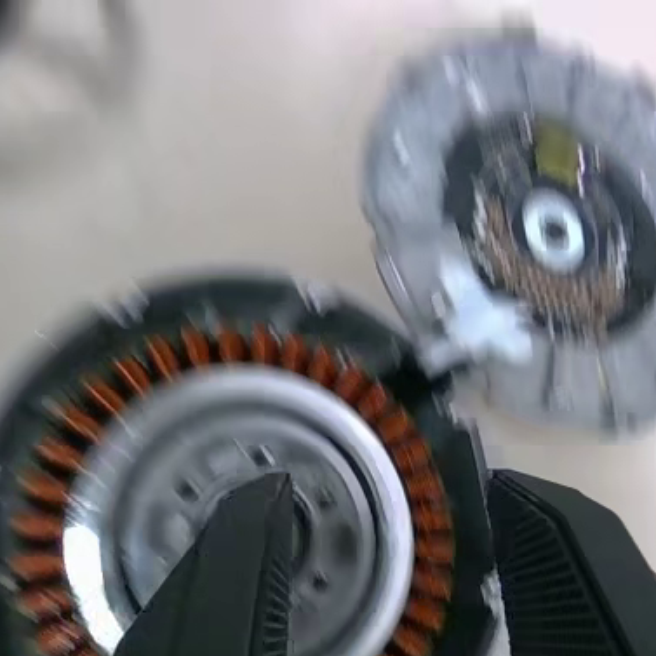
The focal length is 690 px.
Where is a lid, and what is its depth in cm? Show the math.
Position in the image: (547, 218)
Edge pixels: (456, 42), (643, 423)
Size in the image = √((643 − 456)² + (423 − 42)²) = 424 px
Physical size ≈ 8.8 cm
Distance from the camera = focal length × physical size / size in the image = 690 × 8.8 / 424 = 14.3 cm
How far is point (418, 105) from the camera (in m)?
0.138
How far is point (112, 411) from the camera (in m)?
0.115
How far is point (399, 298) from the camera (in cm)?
12.8
